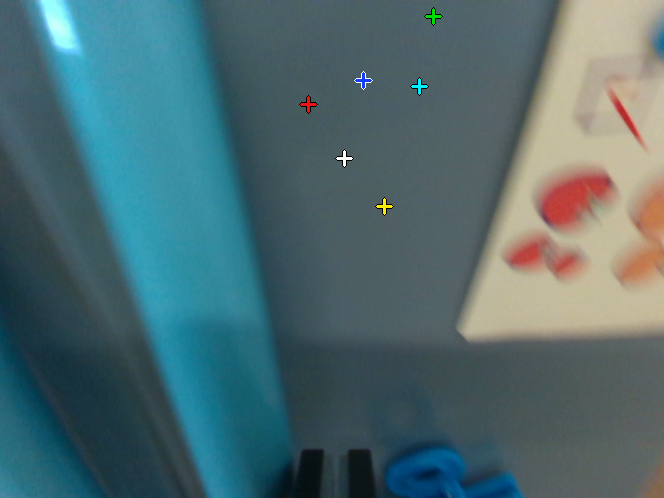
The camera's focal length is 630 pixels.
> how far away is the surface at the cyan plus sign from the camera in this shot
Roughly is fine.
12 centimeters
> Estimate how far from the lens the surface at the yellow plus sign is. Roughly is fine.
14 centimeters
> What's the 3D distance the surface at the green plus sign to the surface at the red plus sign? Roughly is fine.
3 centimeters
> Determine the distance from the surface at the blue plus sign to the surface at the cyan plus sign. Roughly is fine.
1 centimeter
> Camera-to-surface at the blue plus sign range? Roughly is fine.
12 centimeters
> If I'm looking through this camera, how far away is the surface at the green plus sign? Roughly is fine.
11 centimeters
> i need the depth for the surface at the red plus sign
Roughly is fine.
12 centimeters
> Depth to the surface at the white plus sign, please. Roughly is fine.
13 centimeters
